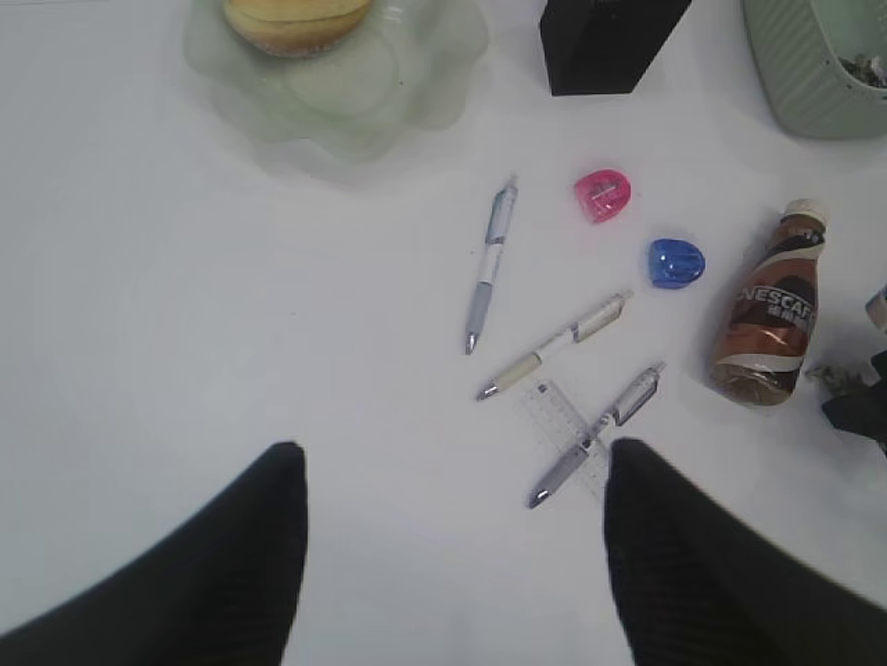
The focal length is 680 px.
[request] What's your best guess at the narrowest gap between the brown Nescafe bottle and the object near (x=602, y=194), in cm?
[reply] 10.2
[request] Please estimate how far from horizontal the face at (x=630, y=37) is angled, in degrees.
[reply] 89
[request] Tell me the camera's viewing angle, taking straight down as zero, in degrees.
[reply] 16
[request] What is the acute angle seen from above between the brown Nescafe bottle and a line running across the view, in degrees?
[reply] 64
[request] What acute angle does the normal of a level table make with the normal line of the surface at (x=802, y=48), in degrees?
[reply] 86
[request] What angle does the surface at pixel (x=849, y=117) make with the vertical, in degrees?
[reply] 8
